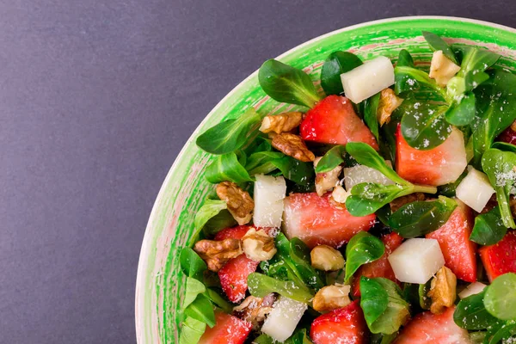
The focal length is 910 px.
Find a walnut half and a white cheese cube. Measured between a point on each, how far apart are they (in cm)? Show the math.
Walnut half: pixel (218, 252), depth ≈ 36.9 cm
White cheese cube: pixel (368, 79), depth ≈ 35.8 cm
Difference in the image plane ≈ 9.1 cm
Depth difference = 36.9 − 35.8 = 1.1 cm
Distance = √(difference in the image plane² + depth difference²) = √(9.1² + 1.1²) = 9.2 cm
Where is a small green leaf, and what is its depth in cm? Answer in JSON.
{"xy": [421, 217], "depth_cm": 35.6}
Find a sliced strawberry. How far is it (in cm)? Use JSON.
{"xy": [321, 220], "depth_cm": 36.8}
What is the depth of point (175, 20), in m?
0.44
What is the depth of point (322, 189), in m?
0.37
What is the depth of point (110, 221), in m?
0.45
